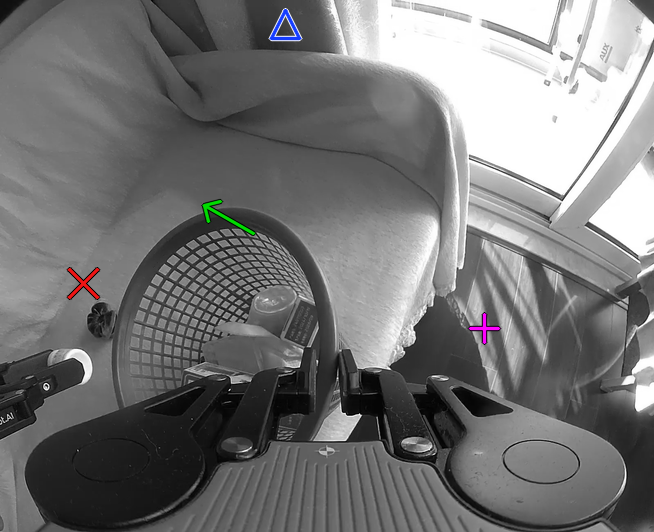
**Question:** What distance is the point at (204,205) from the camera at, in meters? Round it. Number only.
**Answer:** 0.45

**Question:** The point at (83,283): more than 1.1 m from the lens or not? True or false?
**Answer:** false

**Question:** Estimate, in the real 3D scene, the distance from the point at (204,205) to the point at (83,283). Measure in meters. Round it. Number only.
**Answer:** 0.28

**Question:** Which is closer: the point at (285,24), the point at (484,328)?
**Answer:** point at (285,24)

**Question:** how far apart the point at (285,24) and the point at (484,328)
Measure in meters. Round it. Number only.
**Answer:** 0.76

